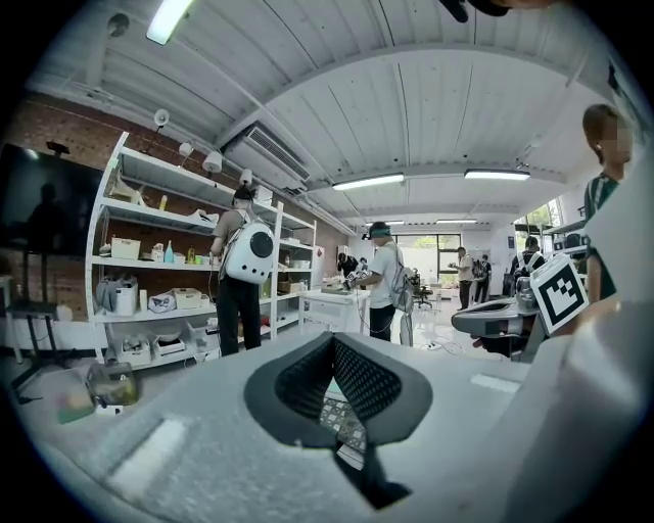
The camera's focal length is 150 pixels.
Input: which one is more distant the spot at pixel (x=280, y=199) or the spot at pixel (x=300, y=313)
Output: The spot at pixel (x=280, y=199) is the more distant one.
Input: Find how much deeper the spot at pixel (x=291, y=313) is than the spot at pixel (x=261, y=254) in this image.
Output: by 1.65 meters
Input: How far are the spot at pixel (x=280, y=199) and the spot at pixel (x=460, y=217) from each other?
Output: 4.89 meters
Input: Work out how far the spot at pixel (x=460, y=217) is from the camera's viewpoint.
Output: Close to 3.65 meters.
